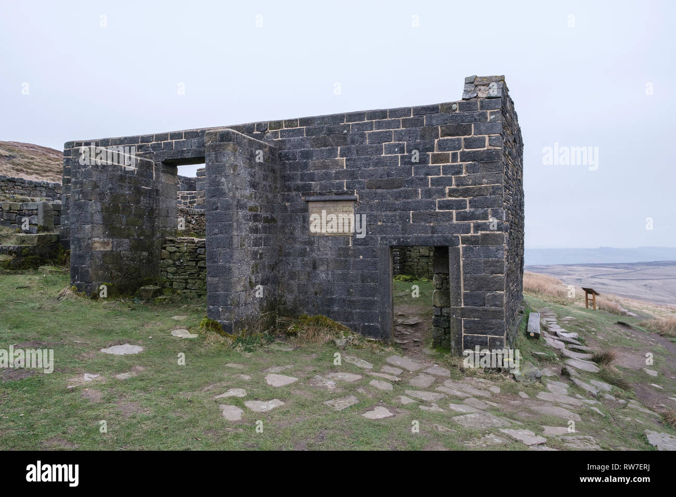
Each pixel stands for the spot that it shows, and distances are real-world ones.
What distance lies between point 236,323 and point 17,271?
7016 millimetres

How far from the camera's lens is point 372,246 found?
7980 mm

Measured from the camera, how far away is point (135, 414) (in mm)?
4199

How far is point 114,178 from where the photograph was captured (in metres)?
9.12

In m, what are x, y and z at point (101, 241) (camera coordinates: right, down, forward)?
(-5.08, -0.15, 8.88)

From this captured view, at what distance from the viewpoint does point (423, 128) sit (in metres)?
7.64

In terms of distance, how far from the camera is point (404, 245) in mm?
7738

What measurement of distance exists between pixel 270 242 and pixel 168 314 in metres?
2.54

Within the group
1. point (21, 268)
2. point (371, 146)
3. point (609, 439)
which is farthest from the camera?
point (21, 268)

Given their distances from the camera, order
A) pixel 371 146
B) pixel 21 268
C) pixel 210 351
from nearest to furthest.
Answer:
pixel 210 351 → pixel 371 146 → pixel 21 268

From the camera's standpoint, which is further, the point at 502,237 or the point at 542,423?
the point at 502,237

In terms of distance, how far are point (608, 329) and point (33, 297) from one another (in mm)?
14691

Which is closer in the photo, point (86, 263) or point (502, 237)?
point (502, 237)

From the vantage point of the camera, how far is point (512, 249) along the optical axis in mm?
8672

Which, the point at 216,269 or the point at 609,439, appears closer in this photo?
the point at 609,439

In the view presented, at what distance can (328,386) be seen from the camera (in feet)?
18.7

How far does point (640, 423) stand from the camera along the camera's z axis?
587cm

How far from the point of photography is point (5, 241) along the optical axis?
36.9 feet

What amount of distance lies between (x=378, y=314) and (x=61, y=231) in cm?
931

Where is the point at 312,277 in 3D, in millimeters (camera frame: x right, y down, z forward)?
(-526, 590, 8445)

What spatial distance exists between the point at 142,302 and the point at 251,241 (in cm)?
339

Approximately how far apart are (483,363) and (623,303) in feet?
48.8
